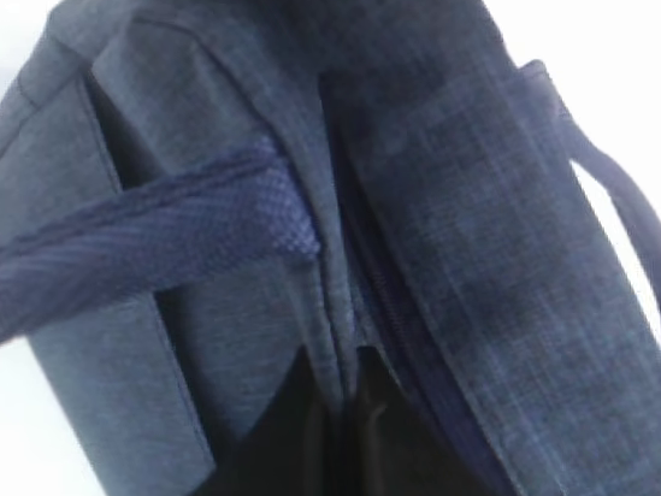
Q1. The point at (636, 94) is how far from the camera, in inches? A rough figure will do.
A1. 15 inches

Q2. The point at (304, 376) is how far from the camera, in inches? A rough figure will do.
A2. 4 inches

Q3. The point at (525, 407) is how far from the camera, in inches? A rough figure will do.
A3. 6 inches

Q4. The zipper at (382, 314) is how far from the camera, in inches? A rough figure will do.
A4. 5 inches

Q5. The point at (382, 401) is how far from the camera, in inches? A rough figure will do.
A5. 4 inches

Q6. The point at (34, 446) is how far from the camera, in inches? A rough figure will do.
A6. 9 inches

